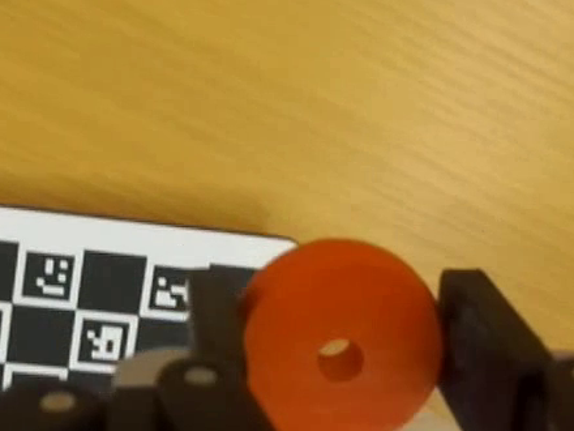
Please report the distance between the lens and the orange circle located at (343, 306). Answer: Measured from the camera, the orange circle located at (343, 306) is 6.4 inches away.
What's the distance to the spot at pixel (47, 338) from the camera position? Answer: The camera is separated from the spot at pixel (47, 338) by 11.5 inches.
How much distance separates the camera from the spot at pixel (405, 248)? Answer: Along the camera's viewing axis, the spot at pixel (405, 248) is 13.3 inches out.
Report the point-to-point distance between the spot at pixel (341, 35) and the orange circle located at (343, 306). Answer: Taking depth into account, the spot at pixel (341, 35) and the orange circle located at (343, 306) are 6.5 inches apart.
How much distance separates the camera from the spot at pixel (341, 35)? Answer: The estimated depth of the spot at pixel (341, 35) from the camera is 12.3 inches.
